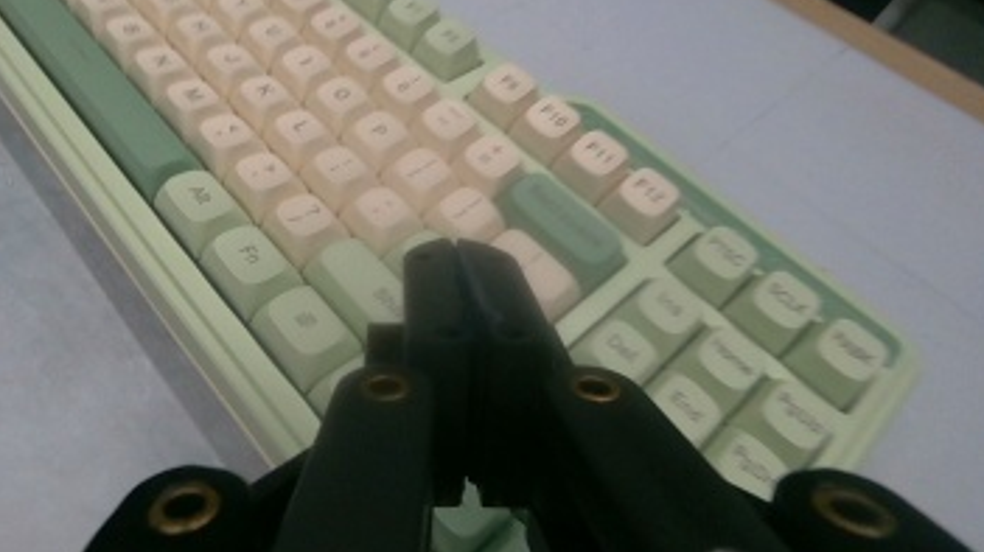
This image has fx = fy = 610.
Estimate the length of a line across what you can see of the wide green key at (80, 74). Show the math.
Physical size ≈ 1.7 cm
Opposite edges: (62, 90), (105, 54)
Size in pixels = √((105 - 62)² + (90 - 54)²) = 56 px
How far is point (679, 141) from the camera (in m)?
0.259
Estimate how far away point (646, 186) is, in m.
0.176
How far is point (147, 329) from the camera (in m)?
0.167
